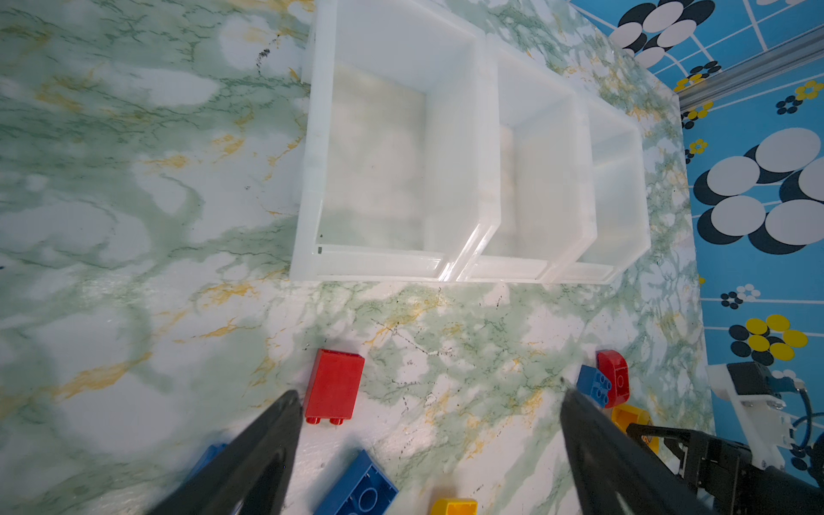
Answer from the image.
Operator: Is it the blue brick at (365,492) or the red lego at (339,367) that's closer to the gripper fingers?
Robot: the red lego
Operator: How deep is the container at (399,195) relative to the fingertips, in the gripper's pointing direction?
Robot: 18.3 cm
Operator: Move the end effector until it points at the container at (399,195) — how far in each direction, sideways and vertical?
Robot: left: 2.4 cm, up: 0.6 cm
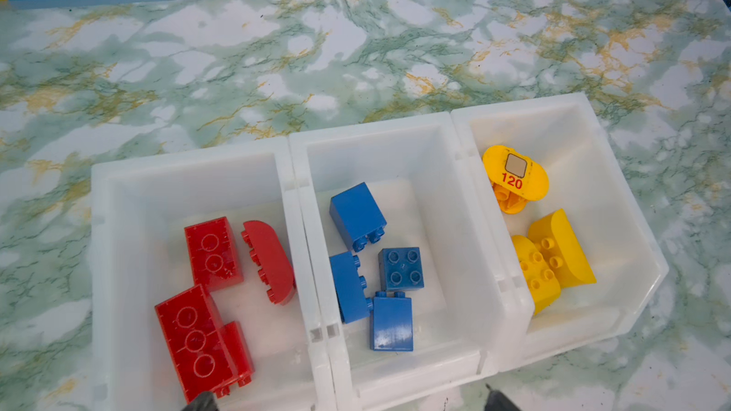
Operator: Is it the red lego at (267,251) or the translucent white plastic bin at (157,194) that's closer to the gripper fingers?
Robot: the red lego
